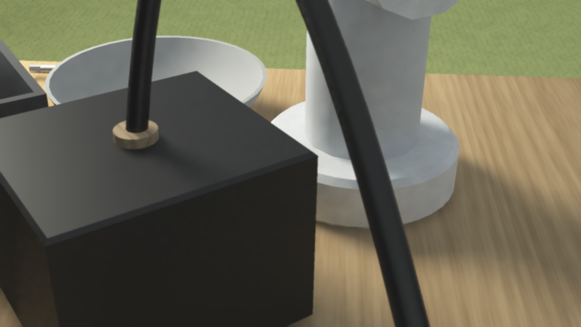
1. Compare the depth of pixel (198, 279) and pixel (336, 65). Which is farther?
pixel (198, 279)
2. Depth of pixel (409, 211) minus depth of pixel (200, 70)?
roughly -16 centimetres
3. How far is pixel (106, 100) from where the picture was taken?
roughly 41 centimetres
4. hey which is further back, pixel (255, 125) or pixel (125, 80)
pixel (125, 80)
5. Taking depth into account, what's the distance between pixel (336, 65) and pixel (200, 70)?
roughly 39 centimetres
